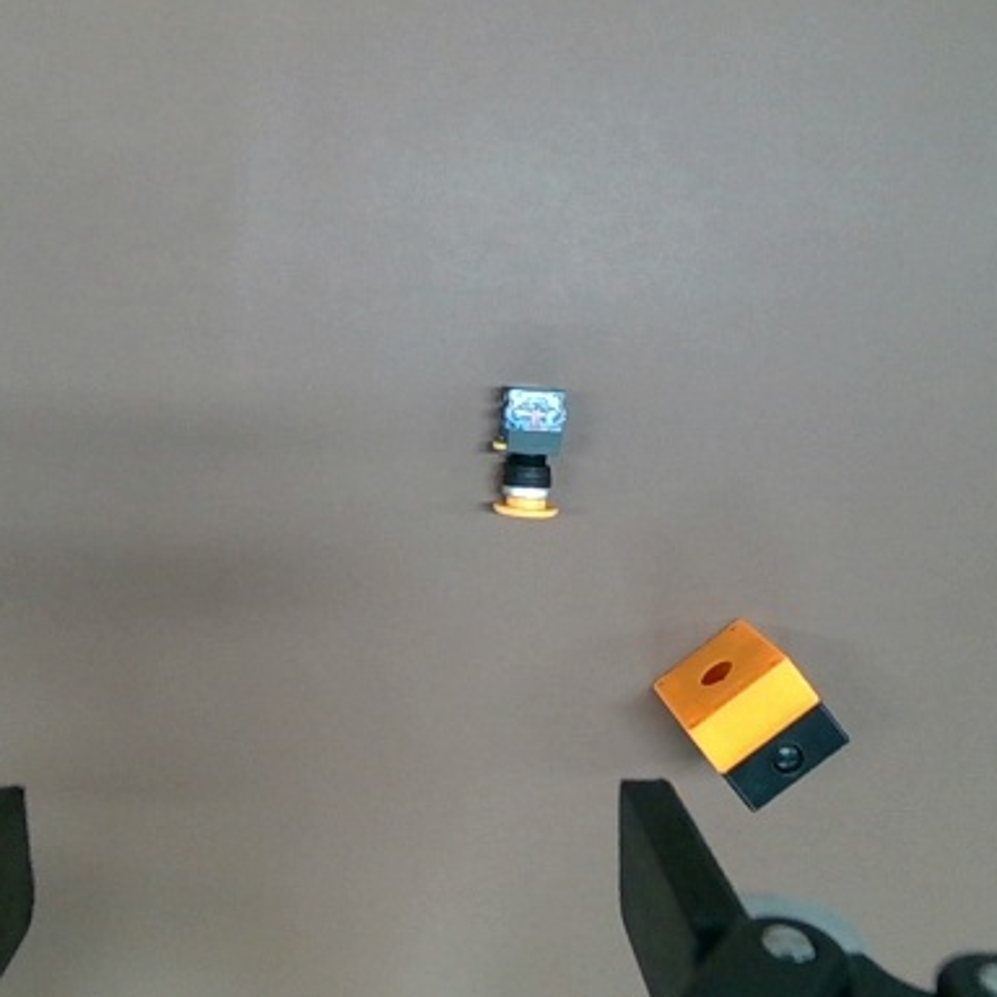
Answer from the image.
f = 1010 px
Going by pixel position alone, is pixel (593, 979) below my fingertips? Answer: yes
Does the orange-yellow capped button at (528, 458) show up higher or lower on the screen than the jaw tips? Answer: higher
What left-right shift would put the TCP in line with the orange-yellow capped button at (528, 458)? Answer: right by 3.8 inches
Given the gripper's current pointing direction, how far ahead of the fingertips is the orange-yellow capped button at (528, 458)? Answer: 17.3 inches
